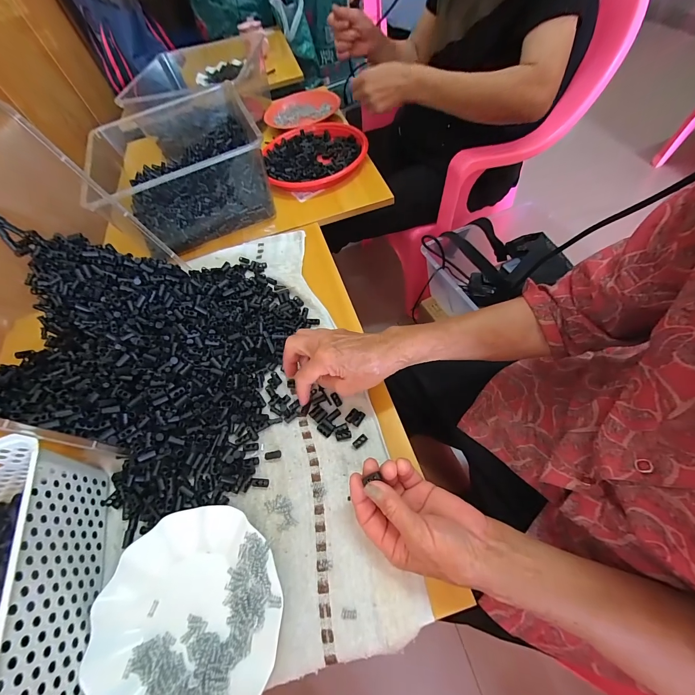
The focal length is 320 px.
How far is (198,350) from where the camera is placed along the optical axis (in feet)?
1.401

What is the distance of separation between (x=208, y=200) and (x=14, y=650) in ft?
1.906

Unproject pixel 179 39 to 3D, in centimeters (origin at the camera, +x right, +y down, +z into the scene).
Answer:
(-83.4, -152.3, 156.4)

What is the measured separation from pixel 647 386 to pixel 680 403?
41mm

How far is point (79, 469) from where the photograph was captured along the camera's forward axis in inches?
13.86

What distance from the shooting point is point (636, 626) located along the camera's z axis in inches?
9.82

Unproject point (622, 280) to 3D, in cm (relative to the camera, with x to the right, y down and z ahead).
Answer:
(24.4, -5.9, 28.0)

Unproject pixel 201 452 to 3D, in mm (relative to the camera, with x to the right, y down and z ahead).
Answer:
(-175, 125, 378)

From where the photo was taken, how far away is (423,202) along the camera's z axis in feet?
2.474

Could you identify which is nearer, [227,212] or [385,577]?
[385,577]

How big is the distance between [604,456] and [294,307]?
407 millimetres

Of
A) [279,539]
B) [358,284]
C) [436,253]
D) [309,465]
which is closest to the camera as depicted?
[279,539]

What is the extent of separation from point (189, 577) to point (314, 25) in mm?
1808

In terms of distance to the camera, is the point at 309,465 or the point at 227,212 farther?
the point at 227,212

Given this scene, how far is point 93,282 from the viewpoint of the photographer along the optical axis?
43.1cm

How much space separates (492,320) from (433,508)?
0.213 meters

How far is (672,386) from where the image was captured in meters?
0.256

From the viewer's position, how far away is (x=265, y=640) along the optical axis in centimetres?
28.1

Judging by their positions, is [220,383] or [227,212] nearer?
[220,383]

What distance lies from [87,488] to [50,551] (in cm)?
7.1

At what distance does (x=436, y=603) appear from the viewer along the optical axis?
0.295 m

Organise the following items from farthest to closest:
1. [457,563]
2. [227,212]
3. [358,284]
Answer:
[358,284] > [227,212] > [457,563]

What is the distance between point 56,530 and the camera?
30.5 cm
